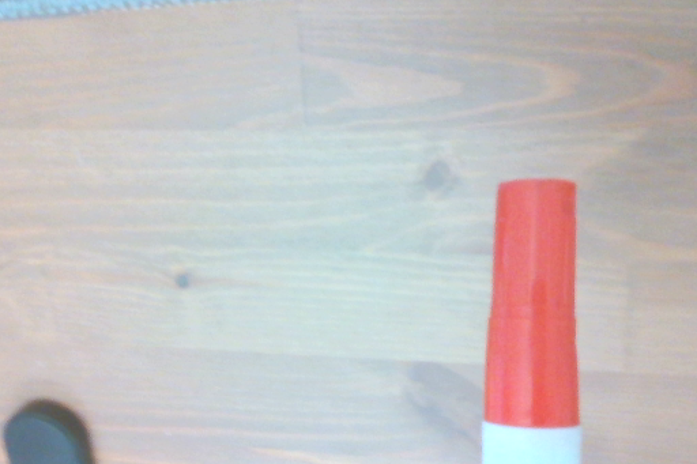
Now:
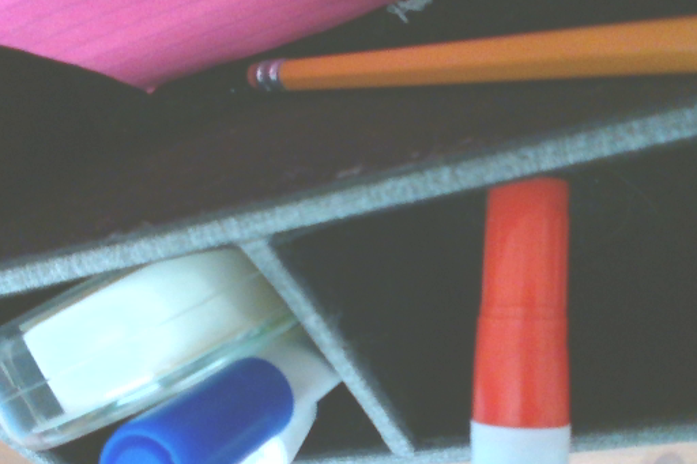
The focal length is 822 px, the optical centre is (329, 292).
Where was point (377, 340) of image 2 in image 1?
out of view
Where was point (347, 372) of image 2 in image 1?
out of view
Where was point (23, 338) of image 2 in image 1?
out of view
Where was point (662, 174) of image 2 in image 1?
out of view
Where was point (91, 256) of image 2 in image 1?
out of view
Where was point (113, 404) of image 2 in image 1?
out of view
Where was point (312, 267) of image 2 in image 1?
out of view
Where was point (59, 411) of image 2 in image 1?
out of view
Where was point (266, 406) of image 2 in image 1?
out of view
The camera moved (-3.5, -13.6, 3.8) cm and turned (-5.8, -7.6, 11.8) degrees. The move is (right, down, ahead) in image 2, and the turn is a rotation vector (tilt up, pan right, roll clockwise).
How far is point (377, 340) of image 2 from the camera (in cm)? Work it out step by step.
In image 1: out of view, so can't triangulate
Depth by eye ~ 16.6 cm
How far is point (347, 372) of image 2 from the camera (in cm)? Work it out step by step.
In image 1: out of view, so can't triangulate
Depth by eye ~ 15.6 cm
